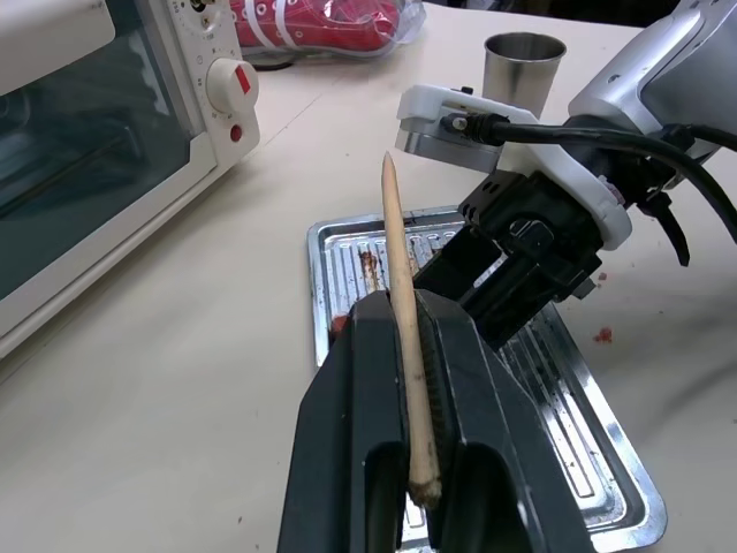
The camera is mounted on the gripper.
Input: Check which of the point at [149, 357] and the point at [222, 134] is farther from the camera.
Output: The point at [222, 134]
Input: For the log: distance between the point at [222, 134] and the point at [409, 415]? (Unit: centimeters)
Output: Around 30cm
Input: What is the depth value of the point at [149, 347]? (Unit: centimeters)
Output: Around 26cm
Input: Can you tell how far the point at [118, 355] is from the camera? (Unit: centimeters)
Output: Around 26cm
